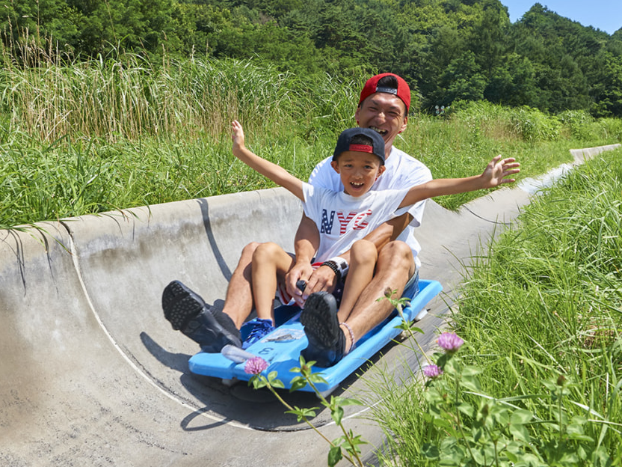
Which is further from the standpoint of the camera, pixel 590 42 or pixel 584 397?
pixel 590 42

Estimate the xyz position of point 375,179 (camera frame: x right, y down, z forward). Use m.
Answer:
(0.38, -0.31, 3.39)

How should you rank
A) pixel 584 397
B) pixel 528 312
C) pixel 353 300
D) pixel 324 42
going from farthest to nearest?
pixel 324 42, pixel 353 300, pixel 528 312, pixel 584 397

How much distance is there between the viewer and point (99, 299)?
2.81 m

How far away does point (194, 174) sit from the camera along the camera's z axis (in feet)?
14.2

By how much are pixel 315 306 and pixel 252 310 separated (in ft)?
2.61

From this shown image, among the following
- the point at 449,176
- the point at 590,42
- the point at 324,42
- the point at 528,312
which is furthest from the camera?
the point at 590,42

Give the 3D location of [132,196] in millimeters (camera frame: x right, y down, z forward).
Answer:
(-1043, -215, 3458)

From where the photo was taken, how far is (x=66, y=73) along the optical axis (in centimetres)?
526

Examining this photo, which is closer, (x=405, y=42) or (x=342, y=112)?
(x=342, y=112)

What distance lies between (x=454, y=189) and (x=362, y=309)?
36.0 inches

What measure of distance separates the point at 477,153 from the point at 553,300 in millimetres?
8344

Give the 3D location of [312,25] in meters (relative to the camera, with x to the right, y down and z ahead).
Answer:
(0.16, -14.16, 40.39)

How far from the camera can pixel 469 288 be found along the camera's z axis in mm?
2817

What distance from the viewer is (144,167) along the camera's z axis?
13.5ft

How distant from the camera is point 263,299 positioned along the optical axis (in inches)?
114

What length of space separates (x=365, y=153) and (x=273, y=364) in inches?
51.1

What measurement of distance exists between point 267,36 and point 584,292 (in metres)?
30.1

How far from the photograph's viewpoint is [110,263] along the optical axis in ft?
9.71

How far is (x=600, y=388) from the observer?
1526mm

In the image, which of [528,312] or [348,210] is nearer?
[528,312]

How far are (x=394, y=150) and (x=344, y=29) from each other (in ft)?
127

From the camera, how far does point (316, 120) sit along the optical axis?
7.67 metres
